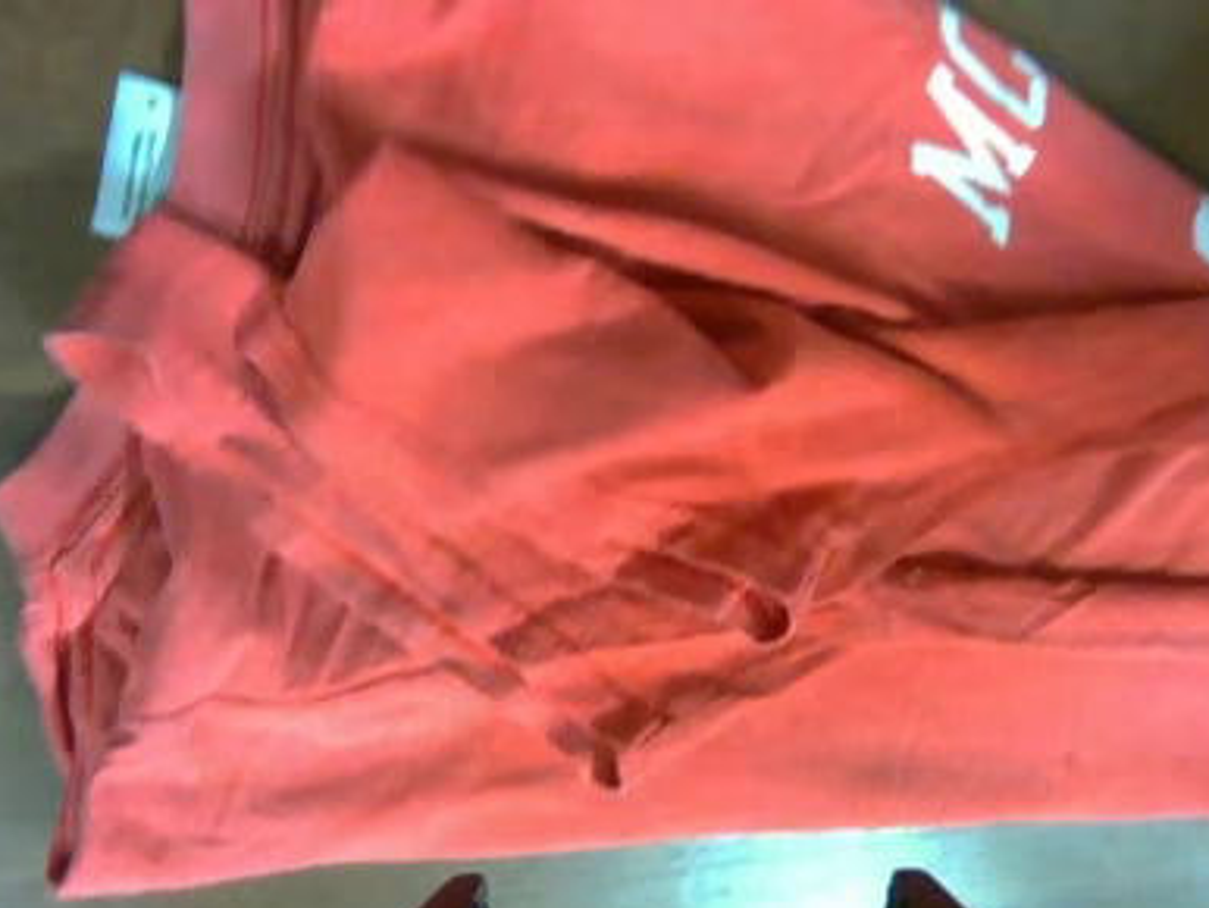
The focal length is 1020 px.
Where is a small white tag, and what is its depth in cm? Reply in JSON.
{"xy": [142, 139], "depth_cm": 21.5}
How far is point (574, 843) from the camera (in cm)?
30.6
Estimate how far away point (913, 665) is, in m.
0.336
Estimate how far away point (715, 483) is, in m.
0.280
